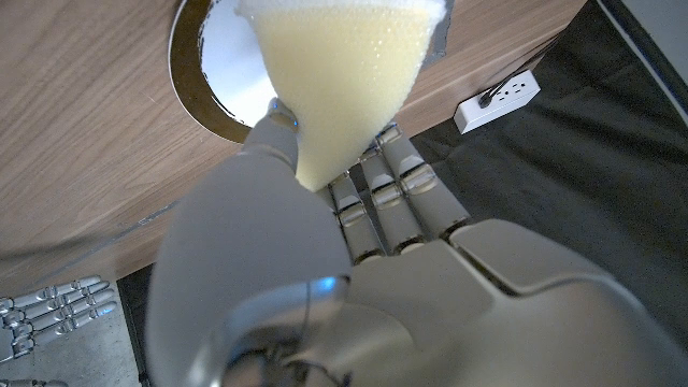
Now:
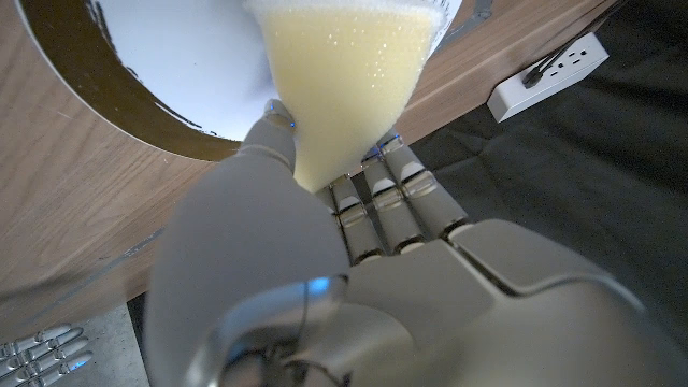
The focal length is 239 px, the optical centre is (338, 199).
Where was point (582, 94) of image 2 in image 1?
[524, 116]
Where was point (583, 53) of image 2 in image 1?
[522, 85]
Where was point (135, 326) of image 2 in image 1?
[126, 309]
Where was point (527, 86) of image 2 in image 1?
[481, 106]
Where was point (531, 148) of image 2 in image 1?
[486, 157]
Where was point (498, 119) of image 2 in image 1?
[461, 132]
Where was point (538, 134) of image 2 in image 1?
[491, 146]
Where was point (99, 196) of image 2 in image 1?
[145, 163]
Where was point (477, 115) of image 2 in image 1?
[445, 127]
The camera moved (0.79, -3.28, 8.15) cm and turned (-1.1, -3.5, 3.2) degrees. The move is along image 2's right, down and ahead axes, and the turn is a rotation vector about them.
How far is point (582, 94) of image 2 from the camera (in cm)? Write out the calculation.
Same point in image 1: (524, 116)
Lens distortion: small, but non-square pixels can throw off triangulation
Depth by eye ≈ 42.5 cm
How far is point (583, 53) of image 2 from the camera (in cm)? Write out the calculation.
Same point in image 1: (522, 85)
Lens distortion: small, but non-square pixels can throw off triangulation
Depth by eye ≈ 37.3 cm
